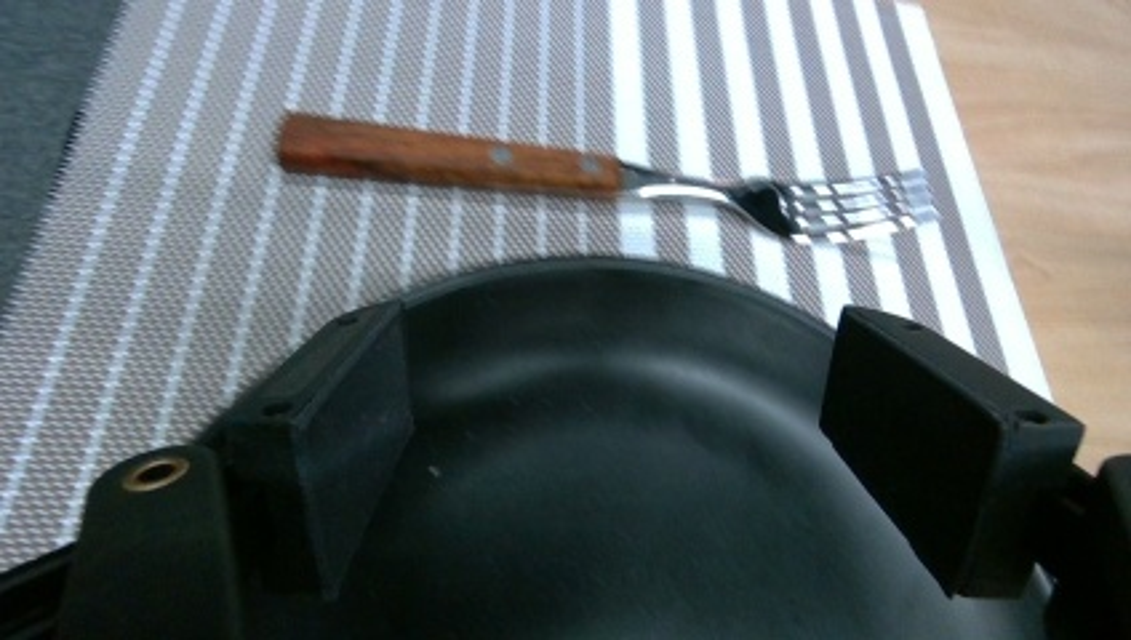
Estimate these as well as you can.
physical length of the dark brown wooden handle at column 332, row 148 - 97 millimetres.
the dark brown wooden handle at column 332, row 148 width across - 14 millimetres.
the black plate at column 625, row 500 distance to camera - 143 millimetres.
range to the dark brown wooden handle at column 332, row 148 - 160 millimetres.
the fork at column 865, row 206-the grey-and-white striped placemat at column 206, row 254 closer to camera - The grey-and-white striped placemat.
